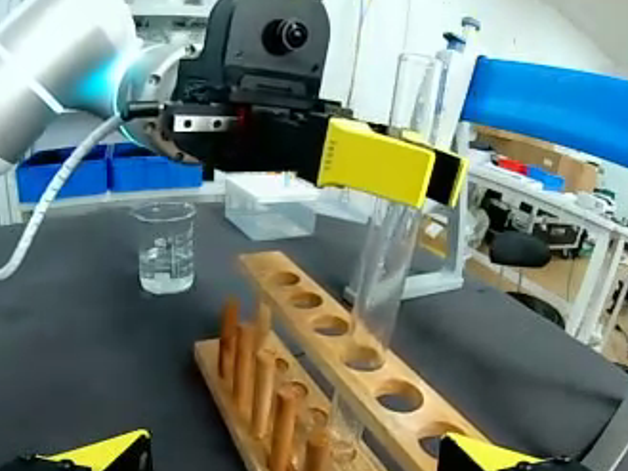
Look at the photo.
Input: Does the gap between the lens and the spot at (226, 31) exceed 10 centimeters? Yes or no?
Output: yes
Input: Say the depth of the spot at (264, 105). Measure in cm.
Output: 19.1 centimeters
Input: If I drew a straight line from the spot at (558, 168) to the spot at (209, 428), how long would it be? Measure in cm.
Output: 320.9 centimeters
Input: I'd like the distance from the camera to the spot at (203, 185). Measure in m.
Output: 1.794 meters
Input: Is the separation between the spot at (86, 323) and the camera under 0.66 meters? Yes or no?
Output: yes
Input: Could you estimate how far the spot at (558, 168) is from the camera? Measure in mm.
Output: 2685 millimeters
